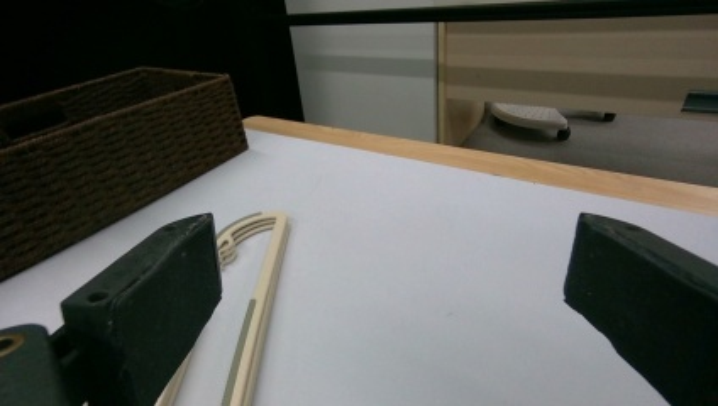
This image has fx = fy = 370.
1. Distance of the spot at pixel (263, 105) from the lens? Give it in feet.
5.4ft
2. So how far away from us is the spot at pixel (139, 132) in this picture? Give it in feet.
1.5ft
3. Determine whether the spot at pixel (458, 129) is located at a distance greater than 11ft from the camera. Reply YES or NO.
NO
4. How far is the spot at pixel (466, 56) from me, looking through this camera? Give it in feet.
4.7ft
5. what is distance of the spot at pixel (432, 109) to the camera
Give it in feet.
5.1ft
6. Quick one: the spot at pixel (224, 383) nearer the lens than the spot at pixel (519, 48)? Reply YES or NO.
YES
